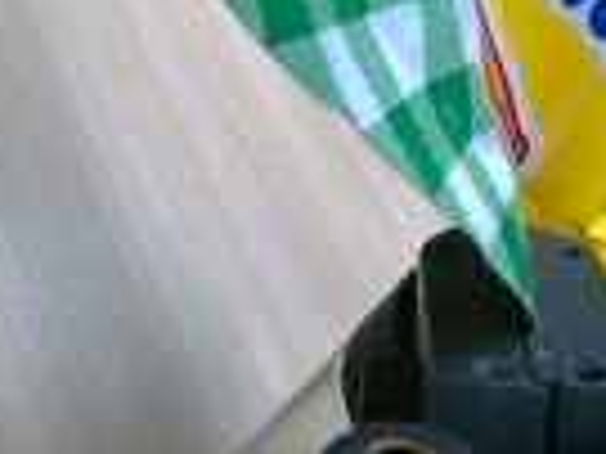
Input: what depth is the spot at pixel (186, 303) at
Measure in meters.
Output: roughly 0.220 meters
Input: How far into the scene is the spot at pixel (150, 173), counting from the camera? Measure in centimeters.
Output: roughly 23.9 centimeters
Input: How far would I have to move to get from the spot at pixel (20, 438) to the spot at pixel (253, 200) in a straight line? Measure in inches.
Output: roughly 3.6 inches
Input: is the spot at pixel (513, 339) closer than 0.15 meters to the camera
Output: yes
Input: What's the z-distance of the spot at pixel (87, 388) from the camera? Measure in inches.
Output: roughly 7.7 inches
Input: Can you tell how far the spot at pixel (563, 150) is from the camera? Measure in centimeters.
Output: roughly 12.3 centimeters
